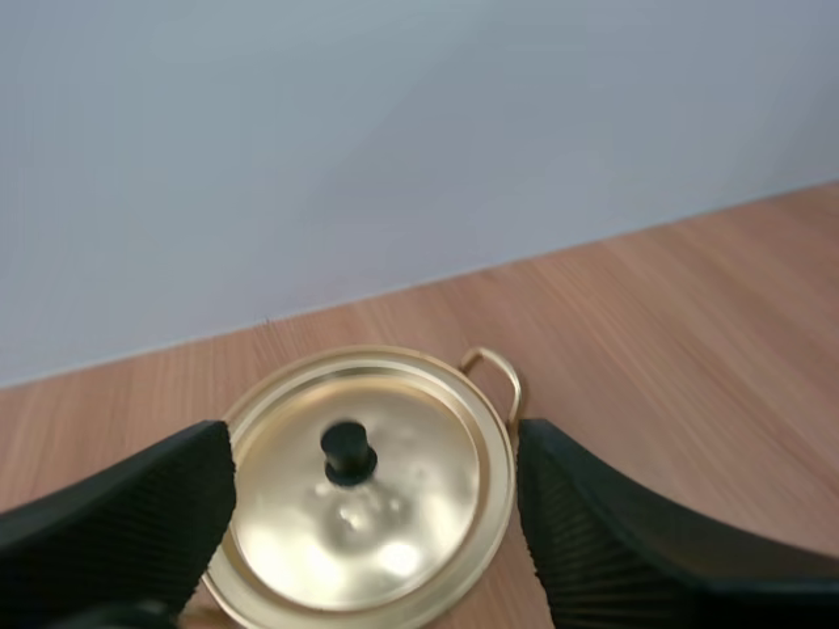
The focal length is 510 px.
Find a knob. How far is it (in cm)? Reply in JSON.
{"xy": [348, 450], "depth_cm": 24.8}
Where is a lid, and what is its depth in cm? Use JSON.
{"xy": [395, 526], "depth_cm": 24.5}
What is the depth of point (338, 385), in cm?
31.7
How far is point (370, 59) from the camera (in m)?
0.349
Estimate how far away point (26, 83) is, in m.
0.297
